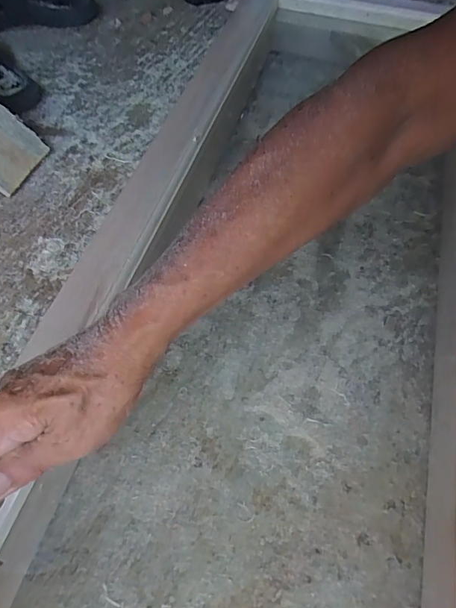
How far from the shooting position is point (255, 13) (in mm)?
708

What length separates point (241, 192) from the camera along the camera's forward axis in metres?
0.255

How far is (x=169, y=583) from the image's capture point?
377 mm

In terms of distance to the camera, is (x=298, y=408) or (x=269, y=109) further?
(x=269, y=109)

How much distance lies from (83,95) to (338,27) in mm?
456

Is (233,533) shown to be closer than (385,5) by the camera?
Yes

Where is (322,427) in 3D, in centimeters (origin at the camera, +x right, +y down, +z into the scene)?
(10.1, 13.1, 44.4)

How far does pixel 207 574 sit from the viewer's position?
14.98 inches

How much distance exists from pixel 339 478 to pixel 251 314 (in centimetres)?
20.6

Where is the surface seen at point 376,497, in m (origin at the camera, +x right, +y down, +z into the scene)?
(0.147, 0.191, 0.411)

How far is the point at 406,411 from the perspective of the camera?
0.455m

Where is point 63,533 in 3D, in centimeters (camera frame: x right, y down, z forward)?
(-15.3, 21.4, 39.7)

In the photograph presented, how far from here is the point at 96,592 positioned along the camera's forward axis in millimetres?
374

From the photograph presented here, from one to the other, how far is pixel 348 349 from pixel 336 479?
14.6 centimetres

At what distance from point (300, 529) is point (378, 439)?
0.123 m

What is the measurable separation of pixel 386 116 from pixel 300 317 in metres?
0.304

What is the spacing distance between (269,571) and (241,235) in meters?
0.313

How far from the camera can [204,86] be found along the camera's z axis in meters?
0.611

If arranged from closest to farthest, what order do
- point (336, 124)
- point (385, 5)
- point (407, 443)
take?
point (336, 124)
point (407, 443)
point (385, 5)

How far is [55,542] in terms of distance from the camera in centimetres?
39.3

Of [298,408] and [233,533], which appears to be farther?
[298,408]

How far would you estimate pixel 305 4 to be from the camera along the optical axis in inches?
27.61

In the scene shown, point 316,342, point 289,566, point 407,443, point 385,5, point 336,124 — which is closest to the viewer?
point 336,124
